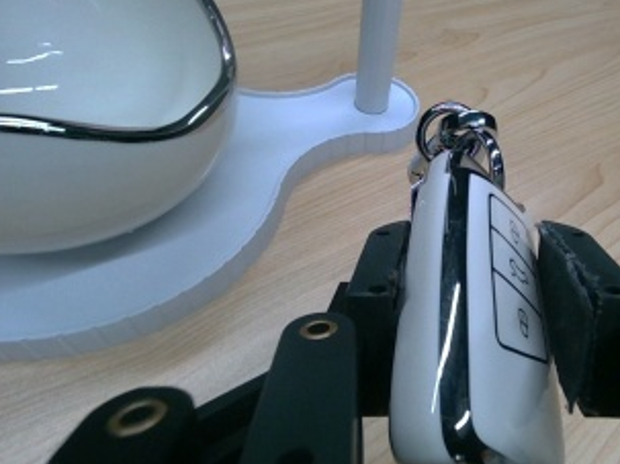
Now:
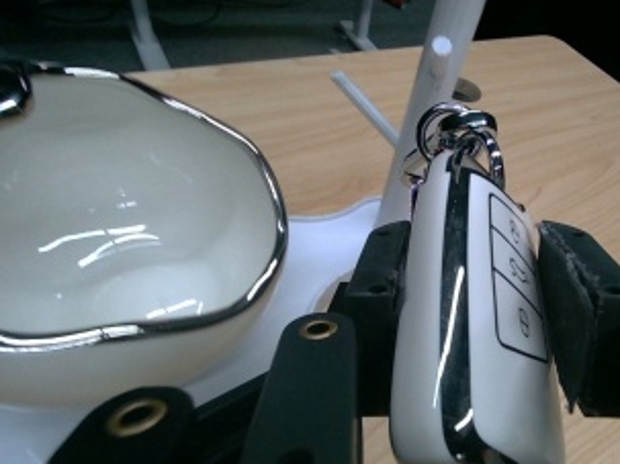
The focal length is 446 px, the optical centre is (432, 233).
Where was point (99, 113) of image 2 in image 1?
out of view
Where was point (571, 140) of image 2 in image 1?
[581, 24]
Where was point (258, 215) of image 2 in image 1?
[204, 61]
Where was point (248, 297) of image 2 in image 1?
[179, 123]
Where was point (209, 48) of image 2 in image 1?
hidden
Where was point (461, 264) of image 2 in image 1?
moved
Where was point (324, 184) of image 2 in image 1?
[300, 70]
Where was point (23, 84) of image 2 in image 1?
out of view
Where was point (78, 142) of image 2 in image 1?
out of view
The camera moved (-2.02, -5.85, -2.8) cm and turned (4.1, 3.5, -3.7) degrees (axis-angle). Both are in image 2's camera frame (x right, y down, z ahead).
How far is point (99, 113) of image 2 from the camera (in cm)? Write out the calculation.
Same point in image 1: out of view, so can't triangulate
Depth: about 19.2 cm
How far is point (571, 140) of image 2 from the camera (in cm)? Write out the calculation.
Same point in image 1: (581, 24)
Lens distortion: small
With the camera's turn undone = (581, 24) rotated by (-4.1, -3.5, 3.7) degrees = (559, 74)
Parallax in y = 74 - 140 = -66 px
Pixels from centre = 74 - 233 = -159 px
Depth = (focal length * move down - pixels from centre * move ahead) / parallax = (446 * (-5.85) - (-159) * (-2.8)) / (-66) = (-2609.1 - 445.2) / (-66) = -3054.3 / (-66) = 46.3 cm
